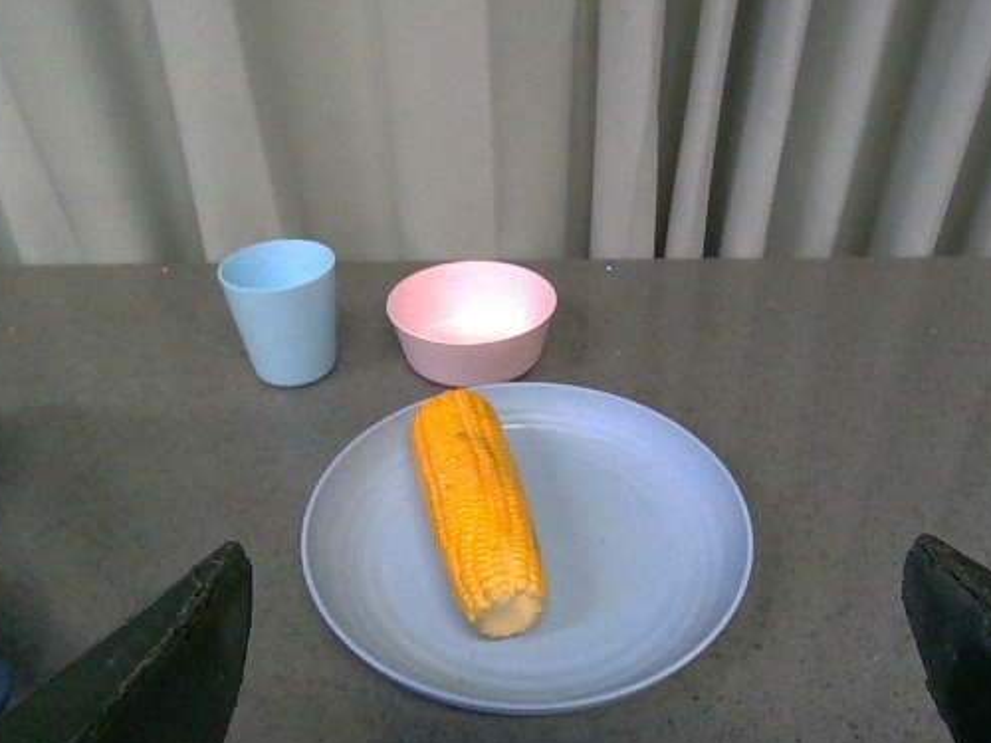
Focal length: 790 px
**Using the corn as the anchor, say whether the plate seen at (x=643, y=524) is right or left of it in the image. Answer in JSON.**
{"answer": "right"}

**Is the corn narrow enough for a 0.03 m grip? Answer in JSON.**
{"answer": false}

